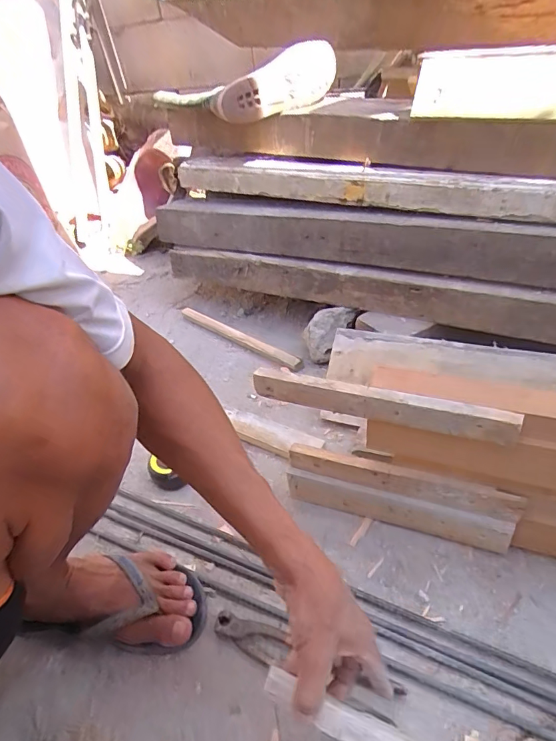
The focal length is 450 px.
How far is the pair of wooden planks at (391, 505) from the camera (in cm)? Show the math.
Edge pixels: (289, 465), (516, 526)
True span across the view ≈ 32.5 cm
Span in the image = √((516 - 289)² + (526 - 465)²) = 235 px
Distance from the camera = focal length · true span / span in the image = 450 · 32.5 / 235 = 62.2 cm
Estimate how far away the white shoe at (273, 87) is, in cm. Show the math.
Edge pixels: (218, 118), (332, 47)
True span across the view ≈ 25.6 cm
Span in the image = √((332 - 218)² + (118 - 47)²) = 134 px
Distance from the camera = focal length · true span / span in the image = 450 · 25.6 / 134 = 86.0 cm
